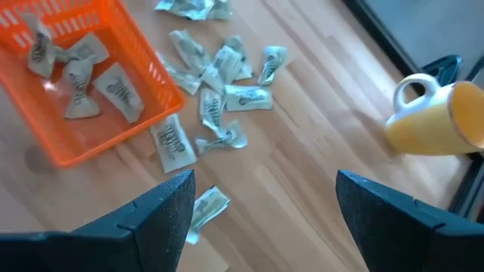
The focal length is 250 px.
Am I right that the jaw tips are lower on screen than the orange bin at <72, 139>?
yes
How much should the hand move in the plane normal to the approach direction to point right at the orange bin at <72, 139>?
17.9 centimeters left and 2.9 centimeters down
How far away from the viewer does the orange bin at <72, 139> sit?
23.6 centimeters
